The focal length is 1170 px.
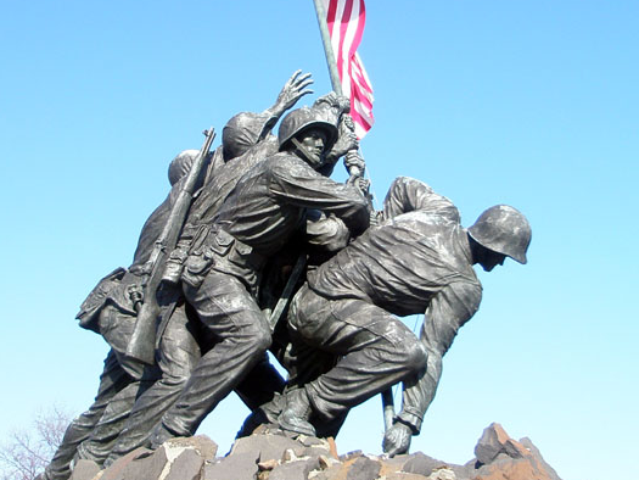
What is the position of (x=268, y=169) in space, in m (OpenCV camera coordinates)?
(-0.39, -0.53, 8.86)

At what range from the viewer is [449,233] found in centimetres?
924

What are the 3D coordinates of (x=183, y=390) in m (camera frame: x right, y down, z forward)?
(-1.02, 1.13, 8.74)

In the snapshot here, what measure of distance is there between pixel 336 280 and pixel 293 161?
0.98 metres

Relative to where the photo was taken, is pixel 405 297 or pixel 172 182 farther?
pixel 172 182

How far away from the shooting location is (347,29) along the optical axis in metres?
12.1

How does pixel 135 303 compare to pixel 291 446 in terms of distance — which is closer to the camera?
pixel 291 446

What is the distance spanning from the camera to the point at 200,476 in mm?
7654

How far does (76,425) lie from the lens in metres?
10.0

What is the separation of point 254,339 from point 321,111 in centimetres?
187

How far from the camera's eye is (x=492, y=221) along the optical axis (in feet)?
29.9

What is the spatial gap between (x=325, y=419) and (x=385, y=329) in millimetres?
876

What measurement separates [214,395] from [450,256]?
2.12m

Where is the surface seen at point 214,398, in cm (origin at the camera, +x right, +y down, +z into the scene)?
(-77, 117, 861)

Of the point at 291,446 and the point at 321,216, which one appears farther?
the point at 321,216

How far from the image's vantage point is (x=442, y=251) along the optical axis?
9123 mm

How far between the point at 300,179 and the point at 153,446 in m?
2.25

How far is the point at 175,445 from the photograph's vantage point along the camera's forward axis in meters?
8.04

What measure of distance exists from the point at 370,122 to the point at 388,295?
3.48 meters

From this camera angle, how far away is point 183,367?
9125 millimetres

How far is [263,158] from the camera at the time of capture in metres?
9.72
